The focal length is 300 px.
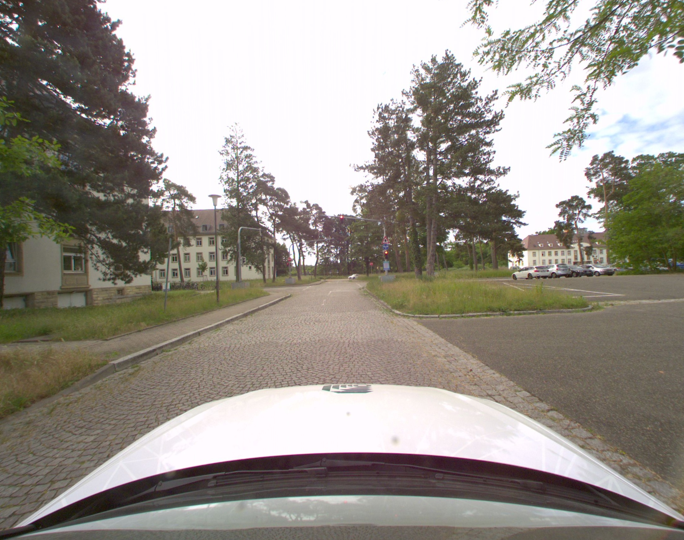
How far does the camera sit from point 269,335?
7.60 metres

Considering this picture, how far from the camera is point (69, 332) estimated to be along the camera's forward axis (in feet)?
25.4

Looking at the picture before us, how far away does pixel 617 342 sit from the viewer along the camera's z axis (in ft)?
18.1

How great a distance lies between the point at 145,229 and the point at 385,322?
13877 millimetres

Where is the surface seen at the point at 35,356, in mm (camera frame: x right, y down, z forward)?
(-5297, 1479, 5199)

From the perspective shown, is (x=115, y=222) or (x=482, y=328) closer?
(x=482, y=328)

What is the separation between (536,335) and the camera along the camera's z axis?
20.9 feet

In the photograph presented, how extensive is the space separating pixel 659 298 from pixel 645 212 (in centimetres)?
2304

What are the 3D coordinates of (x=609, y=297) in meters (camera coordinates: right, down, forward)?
(11.19, 1.15, 12.52)

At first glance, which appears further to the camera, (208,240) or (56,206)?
(208,240)

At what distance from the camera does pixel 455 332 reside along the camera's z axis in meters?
7.32

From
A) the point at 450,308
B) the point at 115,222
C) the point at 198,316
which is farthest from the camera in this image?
the point at 115,222

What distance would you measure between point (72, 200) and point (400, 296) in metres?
12.8

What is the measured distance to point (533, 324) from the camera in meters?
7.64

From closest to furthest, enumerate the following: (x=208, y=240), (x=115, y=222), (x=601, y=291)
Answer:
(x=115, y=222) → (x=601, y=291) → (x=208, y=240)

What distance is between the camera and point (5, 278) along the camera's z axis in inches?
533

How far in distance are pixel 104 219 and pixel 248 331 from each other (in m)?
8.37

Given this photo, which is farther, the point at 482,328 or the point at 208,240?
the point at 208,240

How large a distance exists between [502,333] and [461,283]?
801 cm

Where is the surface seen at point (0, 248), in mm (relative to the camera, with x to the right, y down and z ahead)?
(-6116, -385, 5399)

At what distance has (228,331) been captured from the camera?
874cm

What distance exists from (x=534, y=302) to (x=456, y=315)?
2.94 meters

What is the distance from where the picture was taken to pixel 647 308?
30.6 ft
